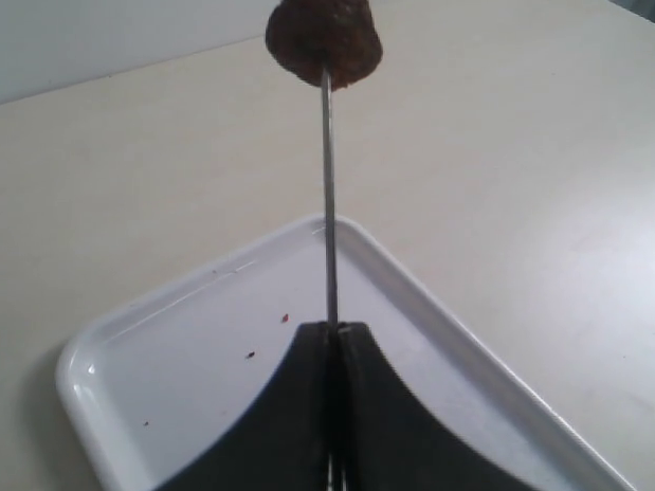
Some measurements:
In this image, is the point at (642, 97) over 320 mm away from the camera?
yes

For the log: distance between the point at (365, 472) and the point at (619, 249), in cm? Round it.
38 cm

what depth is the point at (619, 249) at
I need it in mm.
385 mm

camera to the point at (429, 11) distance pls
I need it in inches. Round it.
24 in

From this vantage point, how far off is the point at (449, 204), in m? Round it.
0.39 m

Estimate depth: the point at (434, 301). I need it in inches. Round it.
13 in

